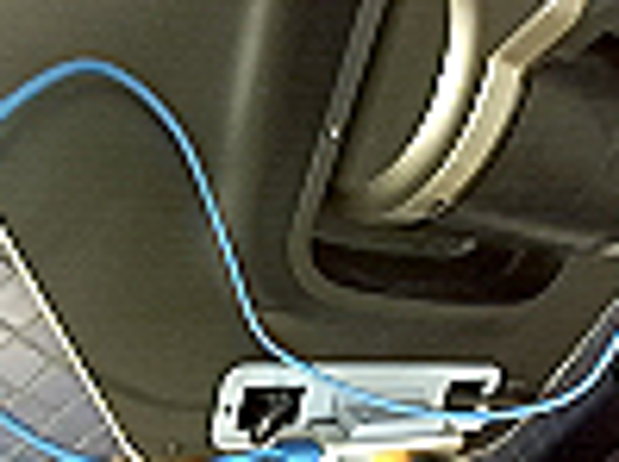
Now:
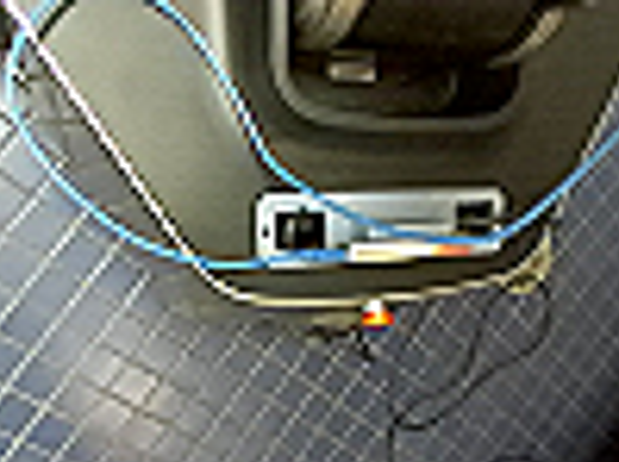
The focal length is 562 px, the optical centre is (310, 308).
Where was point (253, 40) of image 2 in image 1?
[271, 189]
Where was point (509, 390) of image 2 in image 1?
hidden
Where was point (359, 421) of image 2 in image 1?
out of view
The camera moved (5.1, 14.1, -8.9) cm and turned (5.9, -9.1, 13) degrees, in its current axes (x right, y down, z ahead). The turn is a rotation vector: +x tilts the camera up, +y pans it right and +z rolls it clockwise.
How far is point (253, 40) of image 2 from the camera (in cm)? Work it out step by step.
In image 1: (271, 189)
Lens distortion: small
Corrected for the turn = (271, 189) rotated by (-5.9, 9.1, -13) degrees = (341, 250)
Parallax in y = 250 - 40 = 210 px
Pixels from centre = 250 - 308 = -58 px
Depth = (focal length · move down - pixels from centre · move ahead) / parallax = (562 · 14.1 - (-58) · (-8.9)) / 210 = (7924.2 - 516.2) / 210 = 7408 / 210 = 35.3 cm
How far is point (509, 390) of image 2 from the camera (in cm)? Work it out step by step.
In image 1: hidden, so can't triangulate
Depth ≈ 99.2 cm
